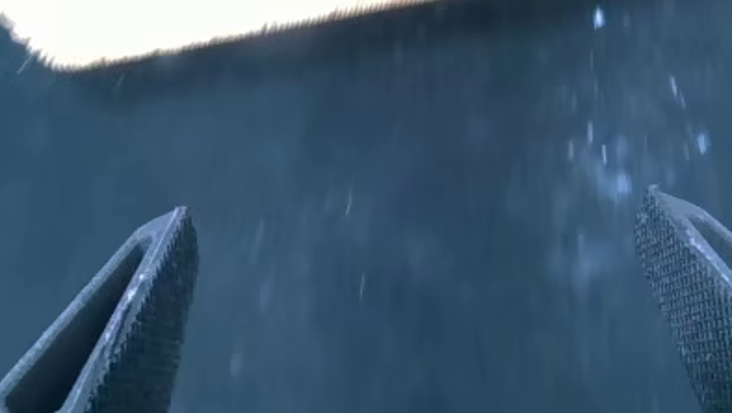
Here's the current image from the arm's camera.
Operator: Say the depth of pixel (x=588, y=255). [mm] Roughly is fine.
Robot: 323 millimeters
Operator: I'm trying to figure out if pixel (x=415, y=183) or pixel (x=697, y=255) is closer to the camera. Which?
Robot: Pixel (x=697, y=255)
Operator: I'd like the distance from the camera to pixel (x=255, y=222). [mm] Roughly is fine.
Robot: 318 millimeters
